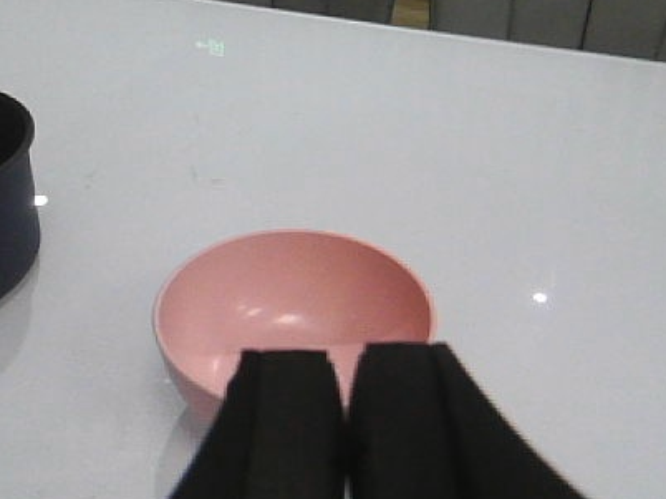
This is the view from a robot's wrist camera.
[request] Tell me the distance from the viewpoint to pixel (524, 77). In cm, please. Reply in plain English.
[reply] It's roughly 80.1cm from the lens.
[request] Tell me the distance from the viewpoint to pixel (479, 213). In cm, please. Reply in plain English.
[reply] It's roughly 58.7cm from the lens.
[request] Tell me the distance from the viewpoint to pixel (577, 435). In cm, please. Reply in plain English.
[reply] It's roughly 41.8cm from the lens.
